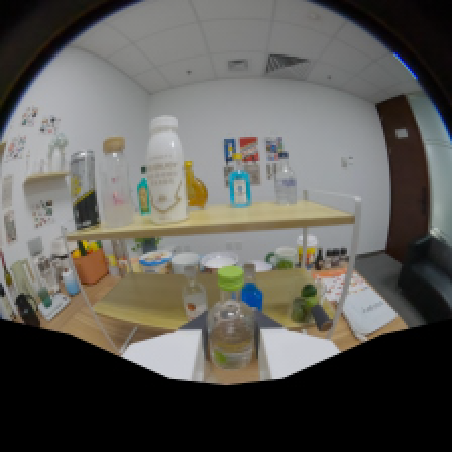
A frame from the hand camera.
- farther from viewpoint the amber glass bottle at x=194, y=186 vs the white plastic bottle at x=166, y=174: the amber glass bottle
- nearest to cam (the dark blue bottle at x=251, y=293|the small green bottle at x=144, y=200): the dark blue bottle
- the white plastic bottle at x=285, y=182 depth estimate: 29 cm
